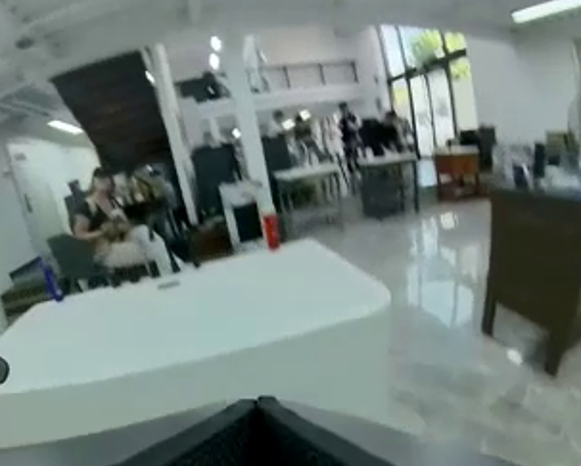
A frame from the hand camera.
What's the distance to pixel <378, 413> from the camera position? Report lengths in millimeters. Approx. 849 mm.
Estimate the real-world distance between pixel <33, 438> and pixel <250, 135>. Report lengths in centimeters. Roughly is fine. Approx. 318 cm.
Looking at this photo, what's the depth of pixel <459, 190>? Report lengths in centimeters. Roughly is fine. Approx. 407 cm.
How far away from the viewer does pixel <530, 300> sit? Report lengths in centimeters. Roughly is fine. Approx. 108 cm.
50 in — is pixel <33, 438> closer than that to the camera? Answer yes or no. Yes.
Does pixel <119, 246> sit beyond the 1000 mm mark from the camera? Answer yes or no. Yes.
